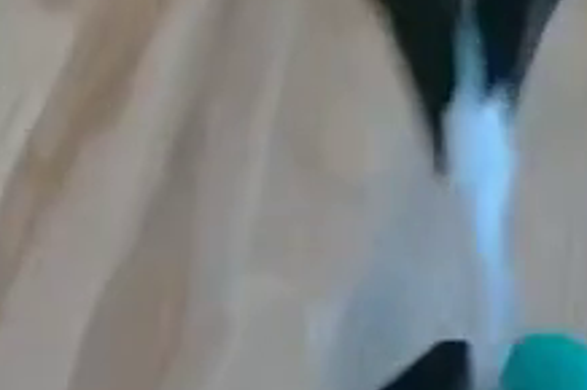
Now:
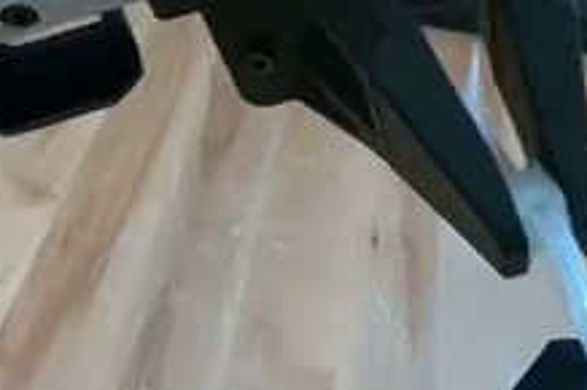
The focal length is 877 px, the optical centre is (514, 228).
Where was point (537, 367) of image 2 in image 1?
on the gripper
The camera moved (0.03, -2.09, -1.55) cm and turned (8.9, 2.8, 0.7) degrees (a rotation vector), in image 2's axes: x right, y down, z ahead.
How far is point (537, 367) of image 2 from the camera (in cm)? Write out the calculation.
Match in image 1: it moves with the camera, so can't triangulate
Depth by eye ≈ 9.8 cm
